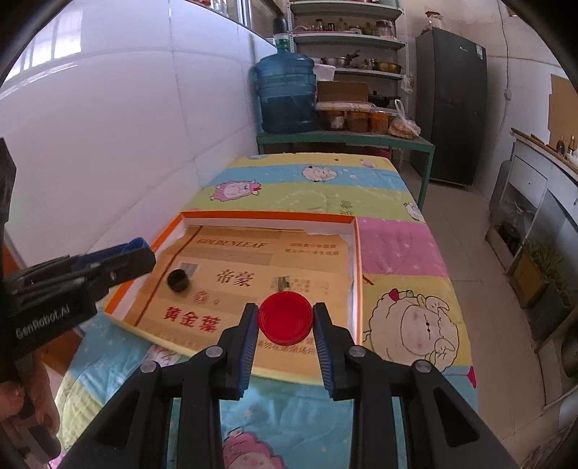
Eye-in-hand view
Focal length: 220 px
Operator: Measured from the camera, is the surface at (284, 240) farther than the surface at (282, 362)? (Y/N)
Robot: Y.
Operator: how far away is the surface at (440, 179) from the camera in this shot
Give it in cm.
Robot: Roughly 159.8 cm.
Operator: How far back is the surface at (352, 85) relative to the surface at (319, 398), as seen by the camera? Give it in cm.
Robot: Roughly 62.9 cm.
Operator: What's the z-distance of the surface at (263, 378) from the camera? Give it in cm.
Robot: Roughly 18.0 cm.
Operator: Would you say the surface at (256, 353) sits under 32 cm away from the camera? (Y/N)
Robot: Y.
